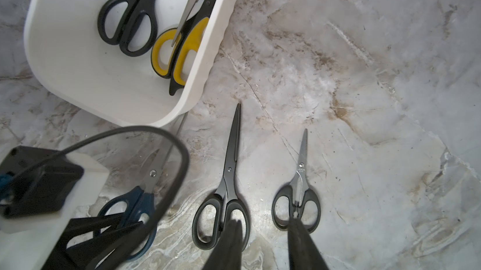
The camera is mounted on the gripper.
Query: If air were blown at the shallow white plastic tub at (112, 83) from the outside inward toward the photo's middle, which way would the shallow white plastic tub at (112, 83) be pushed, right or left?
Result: Right
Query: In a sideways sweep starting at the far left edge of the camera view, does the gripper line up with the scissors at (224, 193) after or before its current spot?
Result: Before
